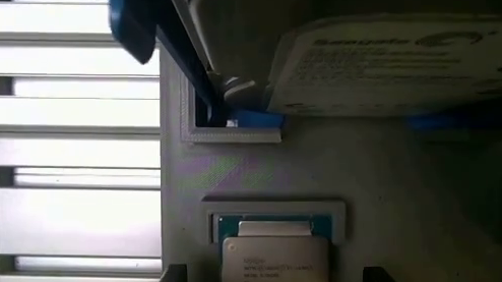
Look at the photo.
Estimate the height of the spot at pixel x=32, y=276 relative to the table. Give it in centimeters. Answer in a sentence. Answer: Measured up from the table, the spot at pixel x=32, y=276 is at 0.0 cm.
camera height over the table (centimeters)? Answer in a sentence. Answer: The lens's height over the table is 17.1 cm.
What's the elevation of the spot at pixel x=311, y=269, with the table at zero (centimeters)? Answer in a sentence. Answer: Relative to the table, the height of the spot at pixel x=311, y=269 is 1.6 cm.
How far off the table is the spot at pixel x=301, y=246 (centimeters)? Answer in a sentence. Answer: The spot at pixel x=301, y=246 is 1.5 cm above the table.
